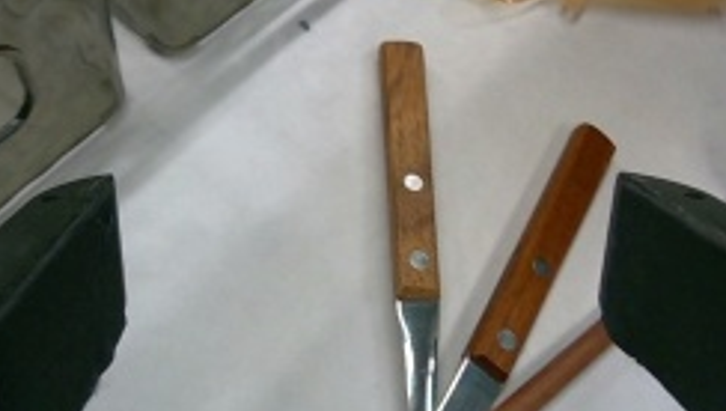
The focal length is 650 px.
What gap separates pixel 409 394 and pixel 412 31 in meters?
0.14

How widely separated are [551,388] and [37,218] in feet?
0.52

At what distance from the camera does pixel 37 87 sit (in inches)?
6.50

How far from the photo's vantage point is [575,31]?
270mm

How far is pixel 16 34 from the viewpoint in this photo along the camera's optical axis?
145 millimetres

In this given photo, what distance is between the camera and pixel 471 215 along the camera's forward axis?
220mm

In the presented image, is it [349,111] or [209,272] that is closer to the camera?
[209,272]

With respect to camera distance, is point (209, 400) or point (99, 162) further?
point (99, 162)

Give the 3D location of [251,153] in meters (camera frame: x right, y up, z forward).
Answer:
(-0.038, 0.018, 0.215)

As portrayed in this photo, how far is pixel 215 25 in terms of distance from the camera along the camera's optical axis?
230 mm

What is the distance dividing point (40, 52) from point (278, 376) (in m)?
0.11

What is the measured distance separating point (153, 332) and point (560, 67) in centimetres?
18.2

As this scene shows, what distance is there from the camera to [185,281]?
19.1cm

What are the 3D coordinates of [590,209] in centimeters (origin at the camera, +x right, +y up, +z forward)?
(7.8, -0.1, 23.1)

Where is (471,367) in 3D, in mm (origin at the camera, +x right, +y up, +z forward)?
(30, -46, 190)

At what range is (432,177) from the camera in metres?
0.22

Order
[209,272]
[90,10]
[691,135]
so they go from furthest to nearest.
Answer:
1. [691,135]
2. [209,272]
3. [90,10]

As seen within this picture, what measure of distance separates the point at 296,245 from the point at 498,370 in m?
0.07

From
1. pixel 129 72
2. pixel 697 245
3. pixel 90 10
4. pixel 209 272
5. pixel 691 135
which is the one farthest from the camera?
pixel 691 135

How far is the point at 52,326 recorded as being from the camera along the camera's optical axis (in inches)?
2.88

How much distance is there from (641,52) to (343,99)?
130 mm

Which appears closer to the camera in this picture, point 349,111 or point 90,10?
point 90,10

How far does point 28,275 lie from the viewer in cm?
6.8
